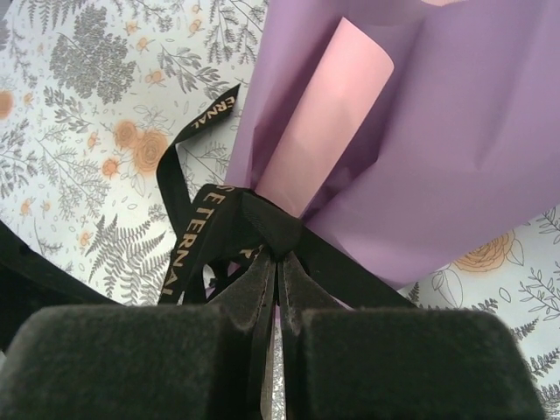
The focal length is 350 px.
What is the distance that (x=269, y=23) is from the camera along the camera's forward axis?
0.219 meters

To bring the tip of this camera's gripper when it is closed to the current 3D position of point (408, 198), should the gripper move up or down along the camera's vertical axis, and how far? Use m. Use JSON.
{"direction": "up", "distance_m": 0.025}

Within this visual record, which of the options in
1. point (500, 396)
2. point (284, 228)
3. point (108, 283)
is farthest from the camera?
point (108, 283)

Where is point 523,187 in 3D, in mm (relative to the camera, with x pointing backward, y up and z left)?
(-172, 11, -122)

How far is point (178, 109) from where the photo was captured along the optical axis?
1.086 ft

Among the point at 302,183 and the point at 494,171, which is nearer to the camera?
the point at 494,171

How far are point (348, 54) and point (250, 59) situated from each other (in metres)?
0.133

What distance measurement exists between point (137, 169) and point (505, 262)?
321mm

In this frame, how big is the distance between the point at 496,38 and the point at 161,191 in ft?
0.910

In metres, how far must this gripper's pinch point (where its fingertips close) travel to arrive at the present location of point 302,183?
0.069

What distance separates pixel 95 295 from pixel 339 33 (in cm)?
20.0

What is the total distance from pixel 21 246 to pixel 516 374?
18.5 cm

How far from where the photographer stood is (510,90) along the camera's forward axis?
0.170 m

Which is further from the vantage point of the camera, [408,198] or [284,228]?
[408,198]

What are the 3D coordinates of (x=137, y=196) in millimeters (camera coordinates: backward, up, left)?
(-340, 12, 143)

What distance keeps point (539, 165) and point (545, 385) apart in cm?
12.8

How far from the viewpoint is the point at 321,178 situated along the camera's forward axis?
19.7cm

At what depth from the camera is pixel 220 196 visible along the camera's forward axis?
0.621ft

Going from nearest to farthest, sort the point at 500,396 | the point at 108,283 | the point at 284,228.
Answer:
the point at 500,396 < the point at 284,228 < the point at 108,283

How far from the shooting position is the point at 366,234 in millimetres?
197

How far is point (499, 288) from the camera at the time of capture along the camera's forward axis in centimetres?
21.0

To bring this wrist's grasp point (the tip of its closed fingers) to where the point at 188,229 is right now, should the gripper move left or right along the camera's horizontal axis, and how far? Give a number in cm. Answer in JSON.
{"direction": "left", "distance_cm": 4.8}

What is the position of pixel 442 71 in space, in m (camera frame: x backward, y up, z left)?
(-0.190, 0.076, -0.089)

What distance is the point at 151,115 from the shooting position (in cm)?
34.4

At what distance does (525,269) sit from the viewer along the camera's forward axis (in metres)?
0.205

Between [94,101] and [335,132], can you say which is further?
[94,101]

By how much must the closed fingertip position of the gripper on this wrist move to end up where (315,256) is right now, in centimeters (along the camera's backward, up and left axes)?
(-4.7, -0.8, -2.1)
